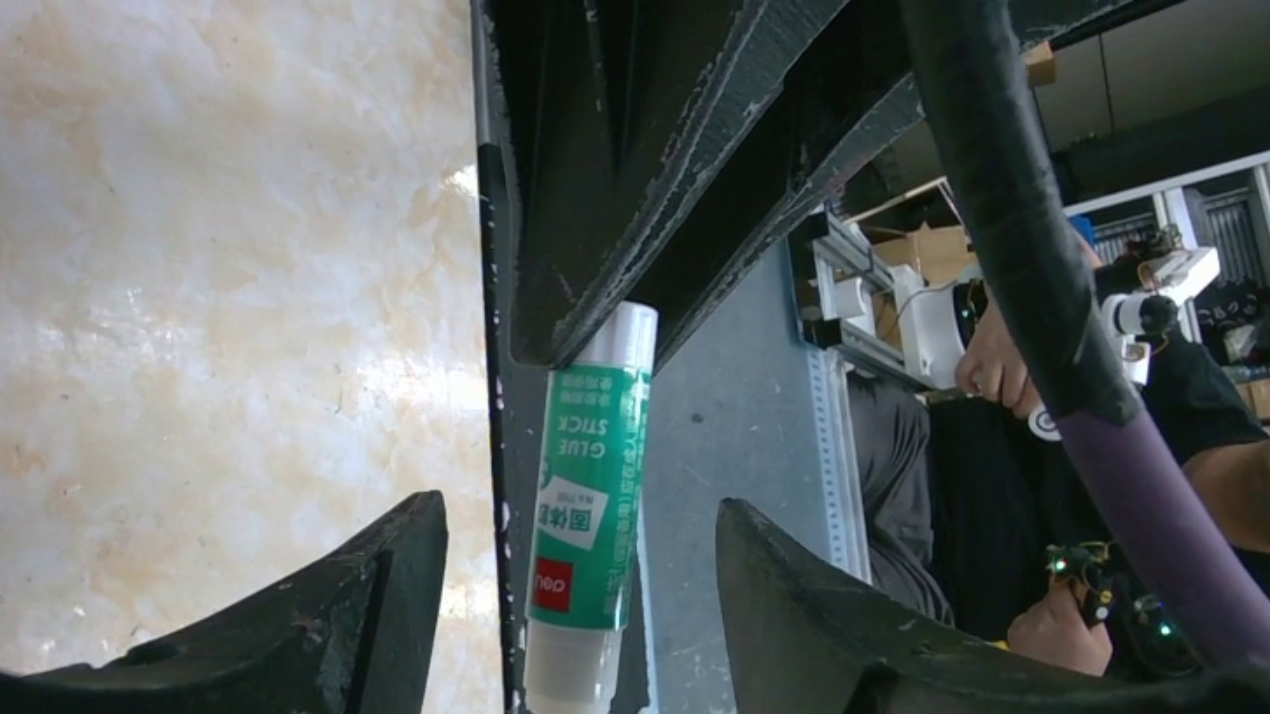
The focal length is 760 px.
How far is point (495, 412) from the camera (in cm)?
40.0
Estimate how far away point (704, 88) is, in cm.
10.8
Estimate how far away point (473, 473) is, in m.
0.379
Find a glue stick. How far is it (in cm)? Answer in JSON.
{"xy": [597, 389], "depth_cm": 13.7}
